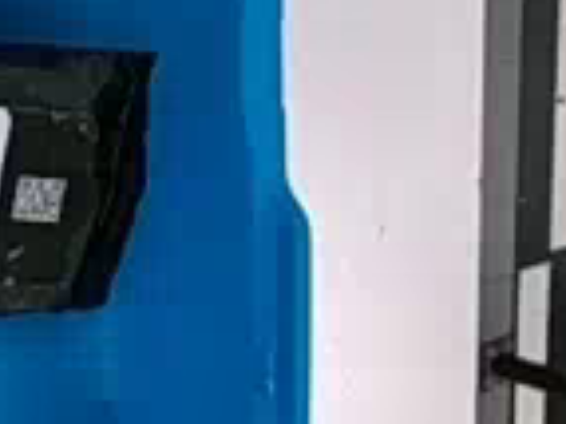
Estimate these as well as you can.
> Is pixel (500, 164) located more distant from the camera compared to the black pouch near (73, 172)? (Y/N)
Y
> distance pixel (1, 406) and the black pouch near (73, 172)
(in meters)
0.093 m
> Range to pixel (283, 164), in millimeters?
249 mm
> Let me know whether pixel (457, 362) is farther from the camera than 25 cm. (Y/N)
Y
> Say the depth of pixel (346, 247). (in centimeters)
36.6 cm
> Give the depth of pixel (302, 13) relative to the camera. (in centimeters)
33.5 cm
